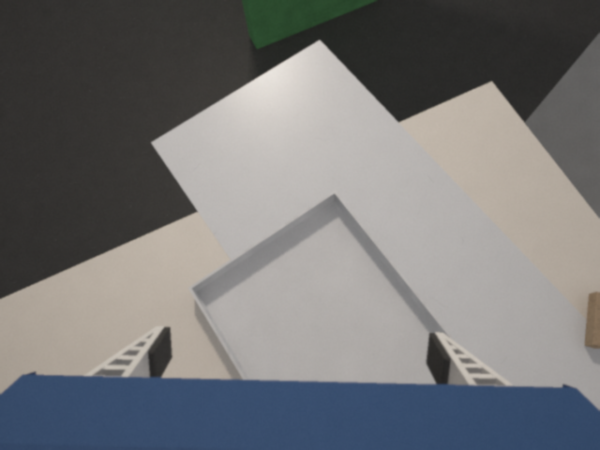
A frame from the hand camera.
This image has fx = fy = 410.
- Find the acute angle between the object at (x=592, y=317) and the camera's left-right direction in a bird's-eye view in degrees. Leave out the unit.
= 73
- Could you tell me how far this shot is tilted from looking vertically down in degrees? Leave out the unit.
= 20
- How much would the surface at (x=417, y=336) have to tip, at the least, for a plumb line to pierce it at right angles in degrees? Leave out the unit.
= 0
